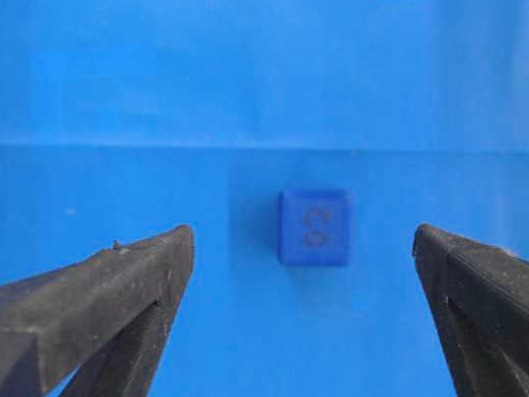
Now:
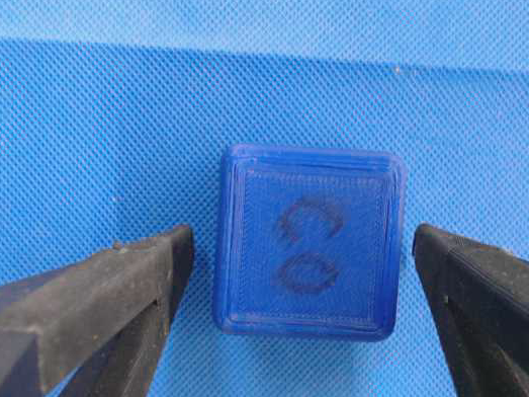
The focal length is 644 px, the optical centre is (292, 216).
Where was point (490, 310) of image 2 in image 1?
on the gripper
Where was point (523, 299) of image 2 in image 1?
on the gripper
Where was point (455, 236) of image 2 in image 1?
on the gripper
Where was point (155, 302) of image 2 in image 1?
on the gripper
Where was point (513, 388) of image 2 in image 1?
on the gripper
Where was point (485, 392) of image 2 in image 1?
on the gripper
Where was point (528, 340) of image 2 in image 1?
on the gripper
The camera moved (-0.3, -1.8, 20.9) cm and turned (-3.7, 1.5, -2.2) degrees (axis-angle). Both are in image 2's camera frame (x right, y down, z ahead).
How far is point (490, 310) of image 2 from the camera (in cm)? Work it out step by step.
Same point in image 1: it moves with the camera, so can't triangulate
Depth ≈ 11.4 cm
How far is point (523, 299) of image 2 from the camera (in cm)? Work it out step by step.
Same point in image 1: it moves with the camera, so can't triangulate
Depth ≈ 10.5 cm
